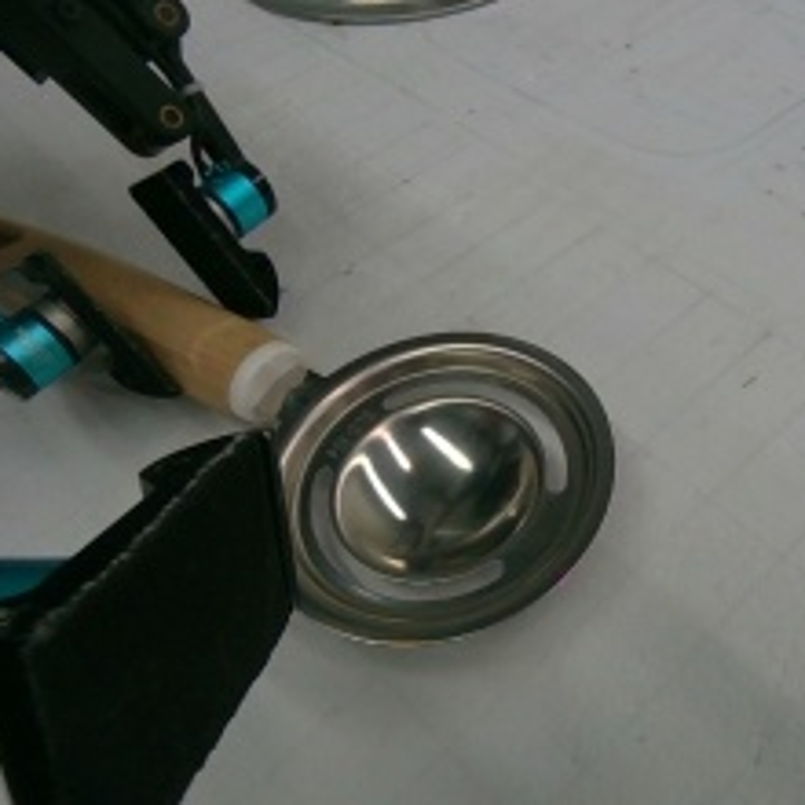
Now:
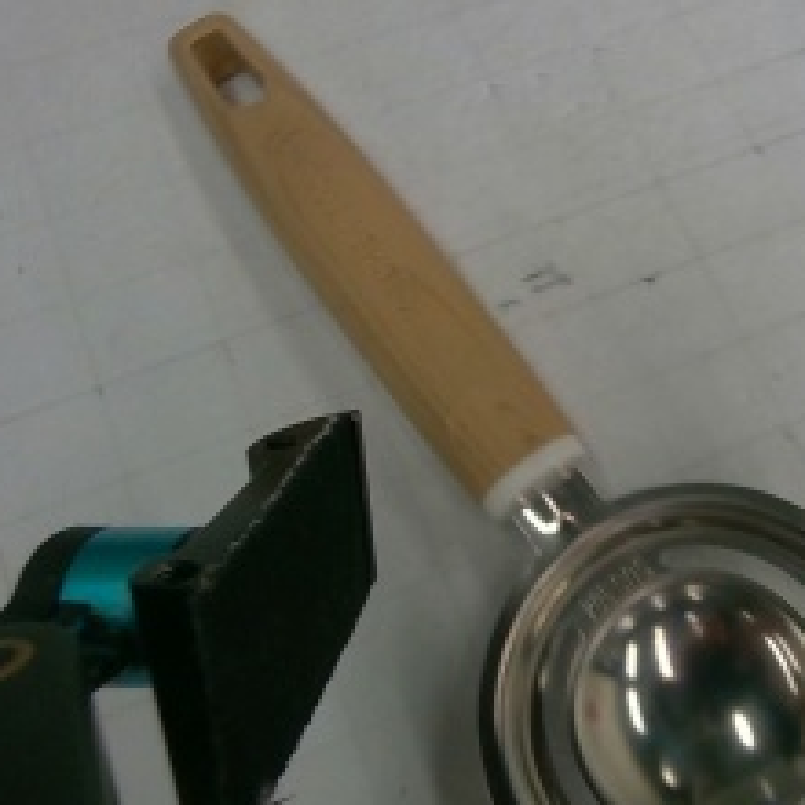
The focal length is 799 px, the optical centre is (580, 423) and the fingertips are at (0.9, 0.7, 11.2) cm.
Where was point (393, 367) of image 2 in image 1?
[140, 341]
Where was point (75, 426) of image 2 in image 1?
out of view
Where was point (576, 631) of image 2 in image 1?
[327, 470]
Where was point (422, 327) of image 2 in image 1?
[159, 310]
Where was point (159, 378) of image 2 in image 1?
out of view
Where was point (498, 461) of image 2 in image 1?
[231, 366]
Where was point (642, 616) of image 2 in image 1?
[376, 444]
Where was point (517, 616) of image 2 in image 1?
[282, 475]
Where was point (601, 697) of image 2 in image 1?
[358, 504]
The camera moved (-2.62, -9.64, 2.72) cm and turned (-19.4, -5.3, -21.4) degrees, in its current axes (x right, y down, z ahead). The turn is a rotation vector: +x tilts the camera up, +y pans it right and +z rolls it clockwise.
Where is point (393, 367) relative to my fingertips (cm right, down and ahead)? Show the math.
In image 1: (140, 341)
Lens distortion: small
Without the rotation = (140, 341) rotated by (19.4, 5.3, 21.4) degrees = (297, -100)
Disparity in y = -100 − 367 = -467 px
Pixels from centre = -100 − 423 = -523 px
Depth = (focal length × move down − pixels from centre × move ahead) ÷ disparity = (799 × (-9.64) − (-523) × 2.72) ÷ (-467) = (-7702.36 − (-1422.56)) ÷ (-467) = -6279.8 ÷ (-467) = 13.4 cm
Right of the camera = (x − centre x) × depth ÷ focal length = (393 − 580) × 13.4 ÷ 799 = -3.1 cm
Down from the camera = (y − centre y) × depth ÷ focal length = (367 − 423) × 13.4 ÷ 799 = -0.9 cm
Offset = (right, down, depth) − fingertips = (-3.1, -0.9, 13.4) − (0.9, 0.7, 11.2) = (-4.0, -1.6, 2.2) cm
Between the fingers? no
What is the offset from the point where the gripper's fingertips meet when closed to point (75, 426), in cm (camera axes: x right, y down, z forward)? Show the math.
In image 1: out of view, so can't triangulate
Depth by eye ≈ 14.8 cm
Right of the camera ≈ -9.5 cm
Down from the camera ≈ 0.1 cm
Offset = (right, down, depth) − fingertips = (-9.5, 0.1, 14.8) − (0.9, 0.7, 11.2) = (-10.4, -0.6, 3.6) cm
Between the fingers? no
